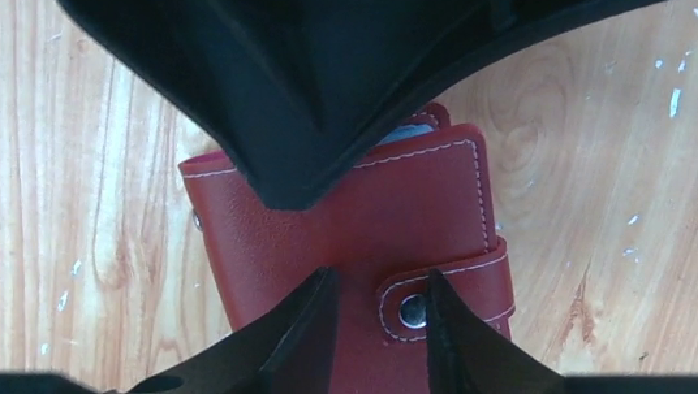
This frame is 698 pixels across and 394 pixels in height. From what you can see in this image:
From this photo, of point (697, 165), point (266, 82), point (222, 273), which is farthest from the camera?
point (697, 165)

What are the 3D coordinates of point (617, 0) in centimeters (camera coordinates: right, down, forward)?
(3.1, -2.3, 6.2)

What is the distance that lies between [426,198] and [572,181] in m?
0.056

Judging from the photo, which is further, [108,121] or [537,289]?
[537,289]

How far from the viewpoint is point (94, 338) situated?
170 millimetres

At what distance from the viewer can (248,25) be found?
0.085 metres

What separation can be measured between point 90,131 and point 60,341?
0.208 ft

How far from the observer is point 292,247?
0.143 meters

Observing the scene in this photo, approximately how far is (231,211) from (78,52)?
0.189 ft

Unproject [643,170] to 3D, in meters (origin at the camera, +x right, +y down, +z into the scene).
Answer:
(0.092, -0.008, 0.167)

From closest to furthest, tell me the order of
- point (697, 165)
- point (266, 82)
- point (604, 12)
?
point (604, 12) → point (266, 82) → point (697, 165)

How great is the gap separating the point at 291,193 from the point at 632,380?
0.334ft

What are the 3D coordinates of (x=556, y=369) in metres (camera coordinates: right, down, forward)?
(0.071, 0.059, 0.183)

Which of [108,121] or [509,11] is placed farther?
[108,121]

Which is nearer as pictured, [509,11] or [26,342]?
[509,11]

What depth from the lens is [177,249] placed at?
165mm

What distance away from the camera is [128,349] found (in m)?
0.172

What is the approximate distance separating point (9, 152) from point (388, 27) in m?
0.118

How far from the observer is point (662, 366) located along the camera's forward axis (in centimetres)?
18.6

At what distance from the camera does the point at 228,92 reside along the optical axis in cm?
10.9

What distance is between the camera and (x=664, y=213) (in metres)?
0.171

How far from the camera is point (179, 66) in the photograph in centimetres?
10.2

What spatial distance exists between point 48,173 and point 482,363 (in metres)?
0.129
